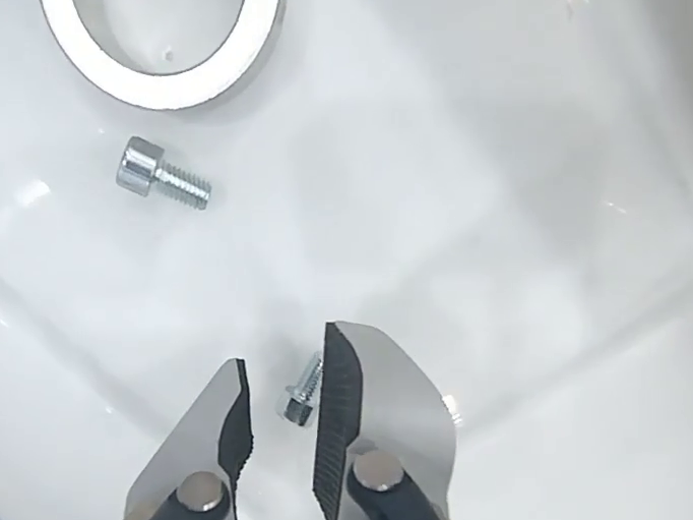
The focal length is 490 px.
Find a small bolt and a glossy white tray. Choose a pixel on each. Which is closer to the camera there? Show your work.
Small bolt: at (303, 394), depth ≈ 15.8 cm
Glossy white tray: at (581, 212), depth ≈ 12.9 cm
Depths: 12.9 < 15.8
Closer: glossy white tray
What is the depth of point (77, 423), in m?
0.168
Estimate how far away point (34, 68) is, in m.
0.123
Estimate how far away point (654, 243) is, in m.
0.130
